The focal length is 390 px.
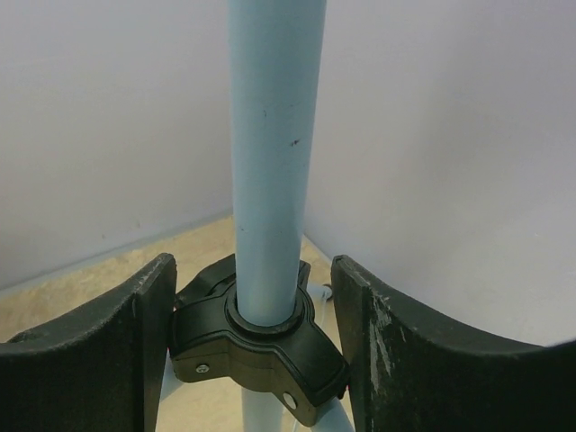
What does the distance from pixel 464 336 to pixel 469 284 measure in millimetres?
313

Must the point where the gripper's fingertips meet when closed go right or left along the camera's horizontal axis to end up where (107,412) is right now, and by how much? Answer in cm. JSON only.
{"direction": "left", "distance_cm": 2.5}

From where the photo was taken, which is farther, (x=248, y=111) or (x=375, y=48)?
(x=375, y=48)

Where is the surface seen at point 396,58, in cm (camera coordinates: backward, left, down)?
(-35.7, -9.6, -14.0)

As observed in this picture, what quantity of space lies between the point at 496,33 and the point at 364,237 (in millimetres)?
237

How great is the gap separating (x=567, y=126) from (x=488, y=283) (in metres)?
0.14

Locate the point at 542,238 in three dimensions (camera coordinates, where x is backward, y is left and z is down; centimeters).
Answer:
(-29.4, -18.3, 1.6)

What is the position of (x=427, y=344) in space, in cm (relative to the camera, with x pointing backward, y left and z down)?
(-7.0, -2.4, 2.3)

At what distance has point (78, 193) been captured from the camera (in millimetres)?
450

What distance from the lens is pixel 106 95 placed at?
1.361 feet

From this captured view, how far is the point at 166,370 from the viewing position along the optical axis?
0.13 metres

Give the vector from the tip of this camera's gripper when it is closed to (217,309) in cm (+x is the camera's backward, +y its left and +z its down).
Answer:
(1.8, 1.2, 1.4)

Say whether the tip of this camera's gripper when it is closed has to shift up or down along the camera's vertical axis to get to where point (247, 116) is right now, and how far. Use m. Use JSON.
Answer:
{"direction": "up", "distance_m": 0.040}

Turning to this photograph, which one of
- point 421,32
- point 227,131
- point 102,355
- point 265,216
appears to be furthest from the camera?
point 227,131

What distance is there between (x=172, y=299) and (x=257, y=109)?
0.08m

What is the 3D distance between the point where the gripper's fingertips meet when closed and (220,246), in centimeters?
38.1

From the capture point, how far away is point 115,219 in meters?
0.49

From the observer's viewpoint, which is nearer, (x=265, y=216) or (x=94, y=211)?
(x=265, y=216)

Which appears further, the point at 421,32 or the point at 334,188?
the point at 334,188

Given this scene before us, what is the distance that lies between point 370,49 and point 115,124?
287 millimetres

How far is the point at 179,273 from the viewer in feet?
1.56

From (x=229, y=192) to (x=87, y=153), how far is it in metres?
0.21

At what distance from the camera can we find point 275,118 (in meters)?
0.09

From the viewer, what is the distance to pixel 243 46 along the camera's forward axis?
8.0cm

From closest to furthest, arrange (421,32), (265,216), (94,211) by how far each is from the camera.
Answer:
1. (265,216)
2. (421,32)
3. (94,211)

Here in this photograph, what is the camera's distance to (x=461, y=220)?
34.4 centimetres

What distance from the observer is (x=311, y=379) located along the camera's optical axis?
0.12 metres
